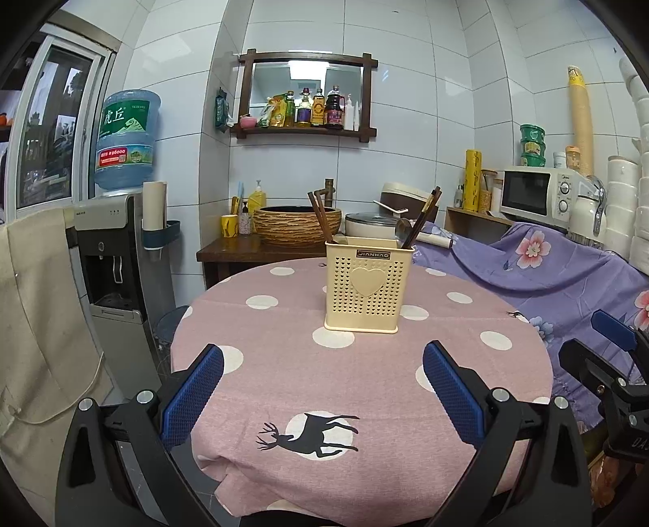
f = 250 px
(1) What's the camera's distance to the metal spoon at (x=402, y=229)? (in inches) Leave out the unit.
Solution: 16.2
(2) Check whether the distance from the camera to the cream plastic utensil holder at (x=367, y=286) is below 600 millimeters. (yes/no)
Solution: yes
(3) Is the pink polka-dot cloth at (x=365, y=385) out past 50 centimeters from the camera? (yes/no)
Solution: no
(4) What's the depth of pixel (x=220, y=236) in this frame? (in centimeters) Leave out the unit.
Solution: 116.2
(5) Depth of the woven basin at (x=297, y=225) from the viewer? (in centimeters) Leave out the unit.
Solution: 93.1
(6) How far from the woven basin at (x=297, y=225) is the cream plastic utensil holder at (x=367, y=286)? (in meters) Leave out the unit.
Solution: 0.588
